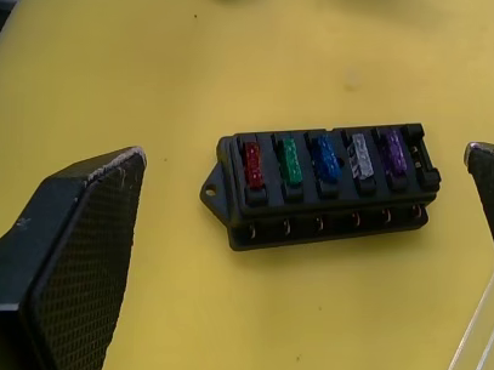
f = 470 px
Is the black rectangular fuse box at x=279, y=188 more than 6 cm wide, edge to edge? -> no
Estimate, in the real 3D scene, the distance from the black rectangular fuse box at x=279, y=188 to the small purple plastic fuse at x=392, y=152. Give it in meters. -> 0.053 m
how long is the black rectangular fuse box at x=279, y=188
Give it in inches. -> 4.1 in
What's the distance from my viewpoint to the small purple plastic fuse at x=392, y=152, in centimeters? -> 20.3 cm
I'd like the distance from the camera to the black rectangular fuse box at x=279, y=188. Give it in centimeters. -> 19.0 cm
